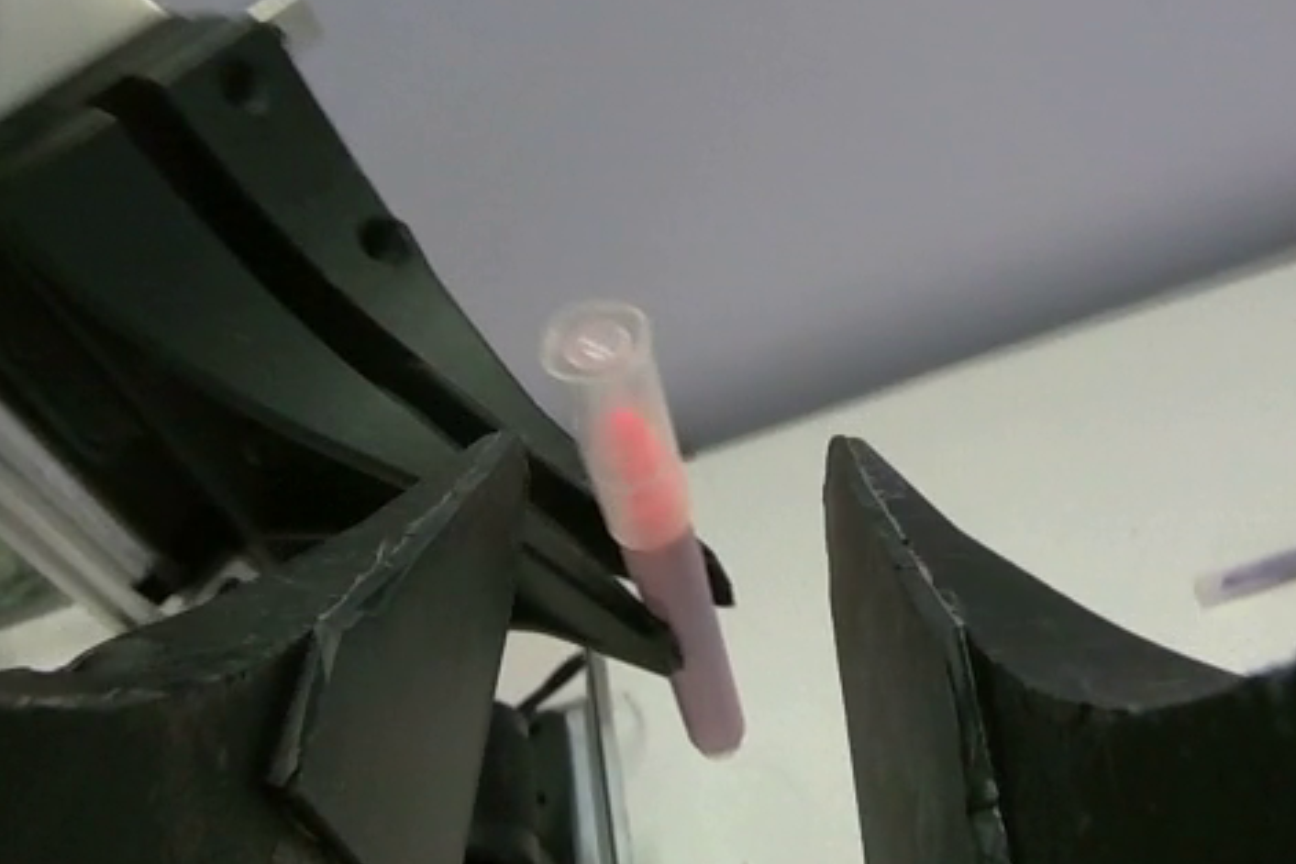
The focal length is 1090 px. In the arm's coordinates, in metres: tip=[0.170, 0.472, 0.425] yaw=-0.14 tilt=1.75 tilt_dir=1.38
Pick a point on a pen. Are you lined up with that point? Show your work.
Pen: pixel (648, 524)
Spot straight below the gripper: (671, 459)
Gap right in the picture ≈ -0.006 m
Gap up in the picture ≈ -0.001 m
Picture right, in the arm's axes = (cos(yaw), sin(yaw)) = (cos(-0.14), sin(-0.14)) = (0.990, -0.140)
Picture up, in the arm's axes = (-sin(yaw), cos(yaw)) = (0.140, 0.990)
Move = gap right · picture right + gap up · picture up = -0.006 · (0.990, -0.140) + (-0.001) · (0.140, 0.990) = (-0.006, 0.000) m
Target = tip + move = (0.170, 0.472) + (-0.006, 0.000) = (0.164, 0.472) m
Distance to move = √((-0.006)² + 0.000²) = 0.006 m
Lined up (within 0.02 m)? 0.006 < 0.02, so yes
